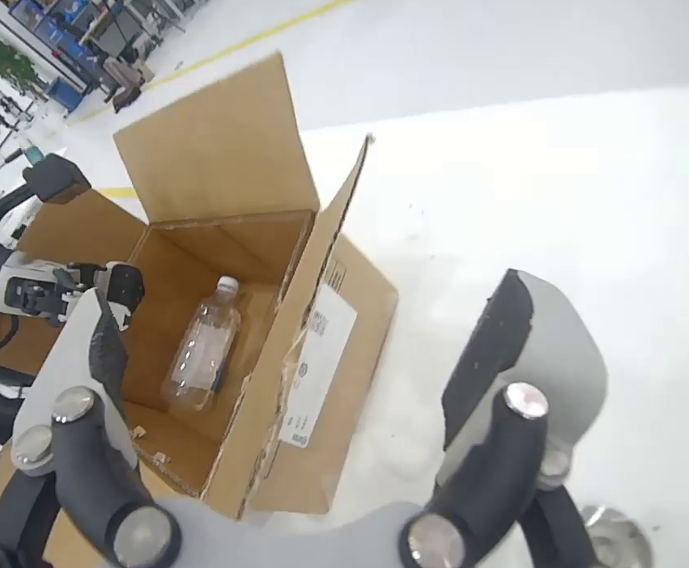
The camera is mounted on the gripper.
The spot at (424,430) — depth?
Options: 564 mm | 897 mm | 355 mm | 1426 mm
355 mm
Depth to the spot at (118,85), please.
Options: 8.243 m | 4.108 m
4.108 m
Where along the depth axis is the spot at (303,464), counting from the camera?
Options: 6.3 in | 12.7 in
12.7 in
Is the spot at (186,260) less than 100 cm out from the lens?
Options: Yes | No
Yes
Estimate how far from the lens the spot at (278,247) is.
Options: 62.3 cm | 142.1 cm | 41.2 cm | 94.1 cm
41.2 cm
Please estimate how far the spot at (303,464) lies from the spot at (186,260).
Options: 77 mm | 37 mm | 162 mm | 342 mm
342 mm
